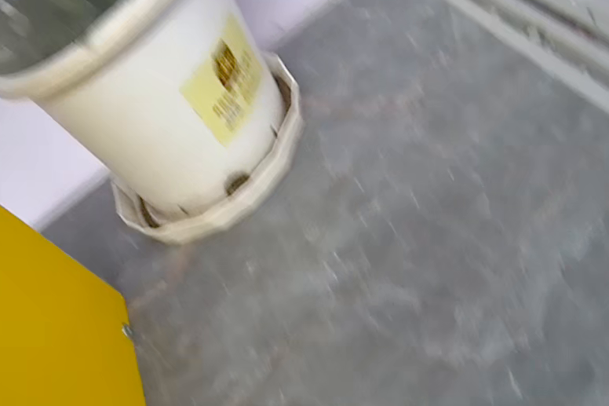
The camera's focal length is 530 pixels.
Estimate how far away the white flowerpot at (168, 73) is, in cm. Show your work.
Real span ~ 13.4 cm
Opposite edges: (111, 9), (253, 169)
Span in pixels = sqrt((253 - 111)**2 + (169 - 9)**2) = 214 px
Distance from the camera = focal length * real span / span in pixels = 530 * 13.4 / 214 = 33.2 cm
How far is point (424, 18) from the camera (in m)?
0.38
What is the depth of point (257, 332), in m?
0.32
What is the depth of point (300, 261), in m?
0.33
